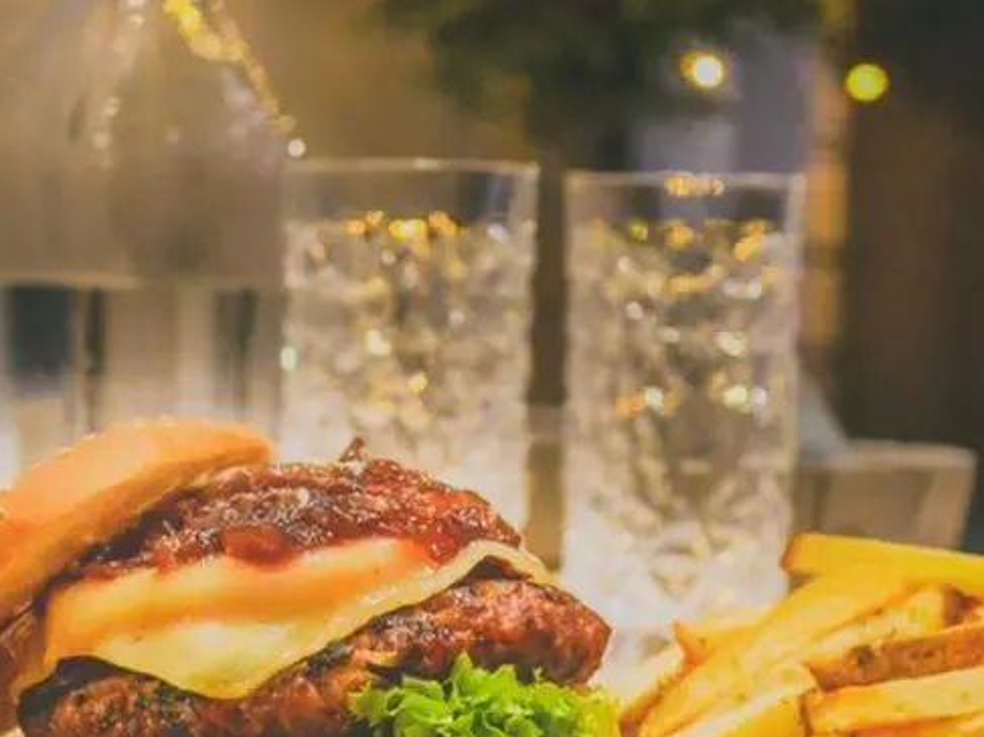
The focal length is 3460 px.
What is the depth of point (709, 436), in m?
0.928
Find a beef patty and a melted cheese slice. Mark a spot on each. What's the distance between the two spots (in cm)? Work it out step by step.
Beef patty: at (302, 691), depth: about 64.3 cm
Melted cheese slice: at (248, 612), depth: about 65.0 cm
Offset in the image plane: about 1.8 cm
Depth offset = 65.0 - 64.3 = 0.7 cm
Total distance = sqrt(offset in the image plane^2 + depth offset^2) = sqrt(1.8^2 + 0.7^2) = 1.9 cm
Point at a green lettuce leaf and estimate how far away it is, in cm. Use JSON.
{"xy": [478, 729], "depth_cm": 64.3}
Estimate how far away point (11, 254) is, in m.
0.972
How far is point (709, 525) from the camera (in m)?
0.924
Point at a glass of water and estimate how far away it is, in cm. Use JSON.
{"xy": [681, 391], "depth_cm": 92.4}
